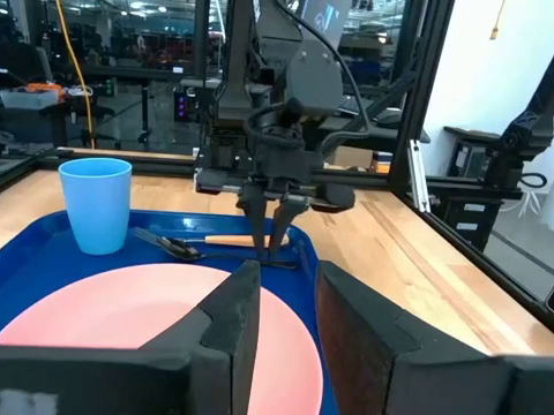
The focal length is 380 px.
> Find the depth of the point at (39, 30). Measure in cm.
about 293.2cm
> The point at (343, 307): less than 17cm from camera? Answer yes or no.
yes
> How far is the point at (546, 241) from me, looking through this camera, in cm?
about 319.5cm
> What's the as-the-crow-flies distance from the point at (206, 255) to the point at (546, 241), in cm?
about 357.4cm
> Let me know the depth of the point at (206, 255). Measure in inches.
about 18.3in
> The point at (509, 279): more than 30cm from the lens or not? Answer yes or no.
yes
